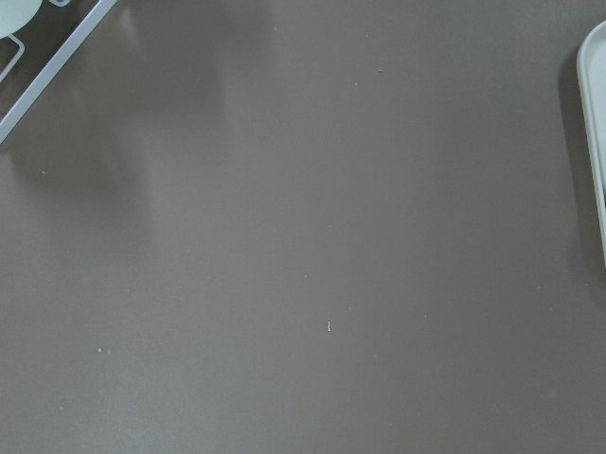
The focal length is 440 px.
So how far away from us is pixel 184,153 in this picture? Reply in plain English.
From where the picture was taken, pixel 184,153 is about 34.7cm away.
please estimate depth for pixel 297,98
Reply in plain English.
The distance from the camera to pixel 297,98 is 34.4cm.
Camera-to-pixel 587,331 range? Reply in plain English.
The distance from the camera to pixel 587,331 is 33.5cm.
How far into the scene is pixel 340,324, counting from the camera? Reply in plain English.
The distance between the lens and pixel 340,324 is 34.2cm.
Pixel 496,285 — depth? Reply in plain English.
Pixel 496,285 appears at a camera distance of 33.8cm.
Next, the distance between pixel 587,331 and pixel 462,307. Reply in plain English.
The actual distance between pixel 587,331 and pixel 462,307 is close to 9.6cm.
How far do you reckon pixel 169,39 is from pixel 184,153? Reply in plain English.
The estimated distance from pixel 184,153 to pixel 169,39 is 9.2cm.
Along the viewing direction, how far away is pixel 169,39? Reply in plain English.
Measured from the camera, pixel 169,39 is 34.8cm away.
